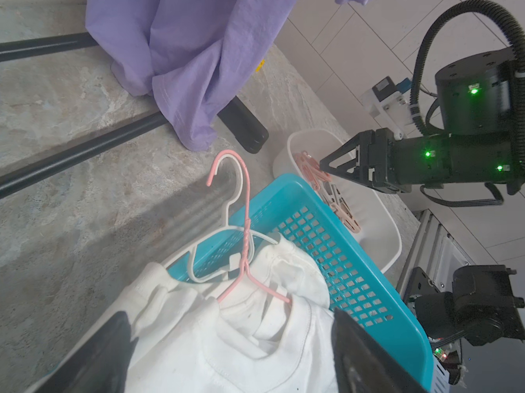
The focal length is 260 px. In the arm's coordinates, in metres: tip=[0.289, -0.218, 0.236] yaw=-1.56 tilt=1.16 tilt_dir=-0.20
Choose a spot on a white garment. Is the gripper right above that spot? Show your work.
White garment: at (252, 343)
Where the gripper would land: (164, 343)
Error right in the picture ≈ 0.082 m
Error up in the picture ≈ 0.006 m
Picture right, in the arm's axes = (cos(yaw), sin(yaw)) = (cos(-1.56), sin(-1.56)) = (0.011, -1.000)
Picture up, in the arm's axes = (-sin(yaw), cos(yaw)) = (1.000, 0.011)
Move = error right * picture right + error up * picture up = 0.082 * (0.011, -1.000) + 0.006 * (1.000, 0.011) = (0.007, -0.082) m
New position = tip + move = (0.289, -0.218) + (0.007, -0.082) = (0.296, -0.300) m
Distance to move = sqrt(0.007^2 + (-0.082)^2) = 0.082 m
Lined up (within 0.02 m)? 0.082 >= 0.02, so no
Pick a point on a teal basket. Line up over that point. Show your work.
Teal basket: at (288, 209)
Where the gripper would land: (164, 343)
Error right in the picture ≈ 0.161 m
Error up in the picture ≈ 0.155 m
Picture right, in the arm's axes = (cos(yaw), sin(yaw)) = (cos(-1.56), sin(-1.56)) = (0.011, -1.000)
Picture up, in the arm's axes = (-sin(yaw), cos(yaw)) = (1.000, 0.011)
Move = error right * picture right + error up * picture up = 0.161 * (0.011, -1.000) + 0.155 * (1.000, 0.011) = (0.157, -0.159) m
New position = tip + move = (0.289, -0.218) + (0.157, -0.159) = (0.446, -0.377) m
Distance to move = sqrt(0.157^2 + (-0.159)^2) = 0.223 m
Already lined up (within 0.02 m)? 0.223 >= 0.02, so no
